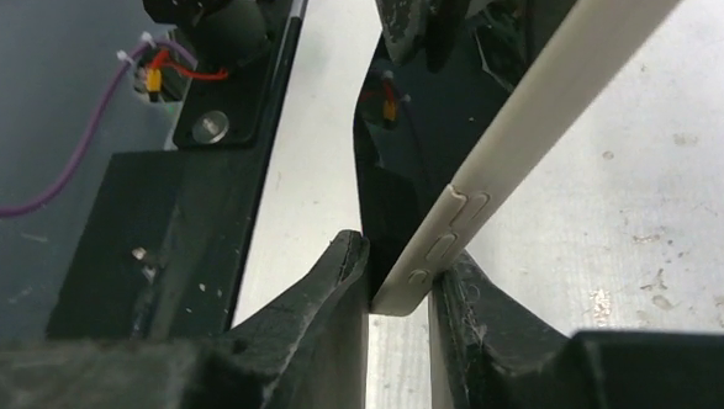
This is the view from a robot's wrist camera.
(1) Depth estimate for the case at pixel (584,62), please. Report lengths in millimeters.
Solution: 67 mm
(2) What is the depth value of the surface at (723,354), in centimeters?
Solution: 3.1 cm
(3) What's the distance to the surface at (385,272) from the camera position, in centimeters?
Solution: 13.0 cm
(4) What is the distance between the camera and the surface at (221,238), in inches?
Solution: 15.1 in
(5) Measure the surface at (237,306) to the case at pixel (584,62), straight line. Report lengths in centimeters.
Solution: 32.1 cm
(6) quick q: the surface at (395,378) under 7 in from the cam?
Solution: no
